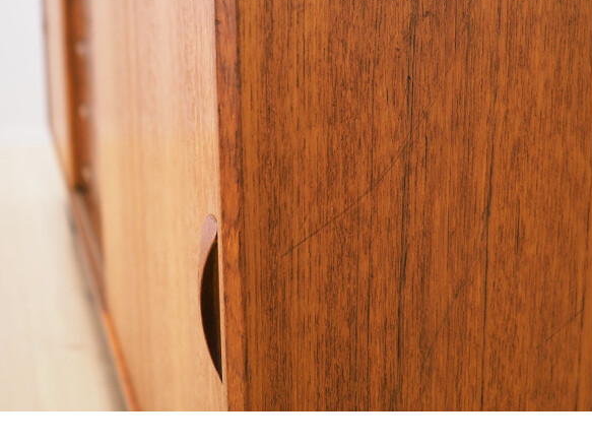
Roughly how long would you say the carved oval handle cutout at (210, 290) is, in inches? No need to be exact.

5in

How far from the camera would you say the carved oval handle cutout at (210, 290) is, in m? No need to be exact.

1.03m

